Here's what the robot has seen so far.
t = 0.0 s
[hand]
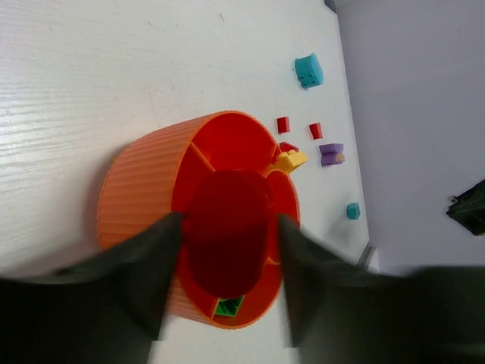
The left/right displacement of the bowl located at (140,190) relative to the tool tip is 48mm left.
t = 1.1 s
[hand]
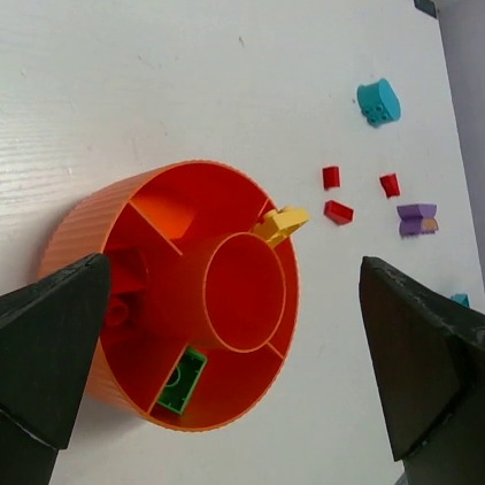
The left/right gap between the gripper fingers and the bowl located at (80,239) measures 78mm left.
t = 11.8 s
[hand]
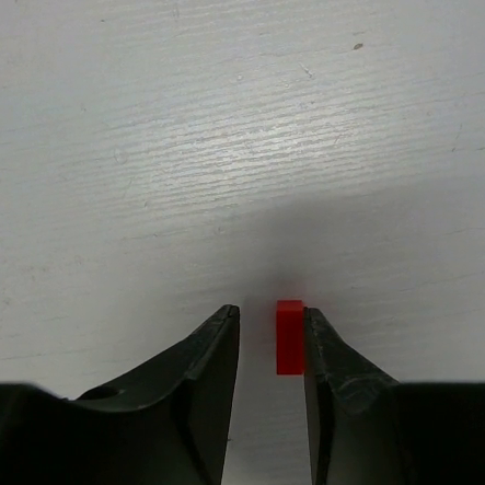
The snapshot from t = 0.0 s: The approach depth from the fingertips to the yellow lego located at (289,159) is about 77mm.
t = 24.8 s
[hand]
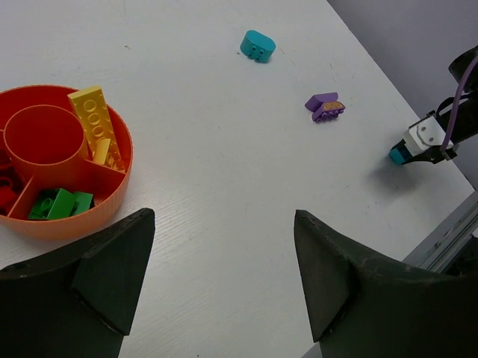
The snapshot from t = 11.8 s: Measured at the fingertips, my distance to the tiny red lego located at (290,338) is 16mm.
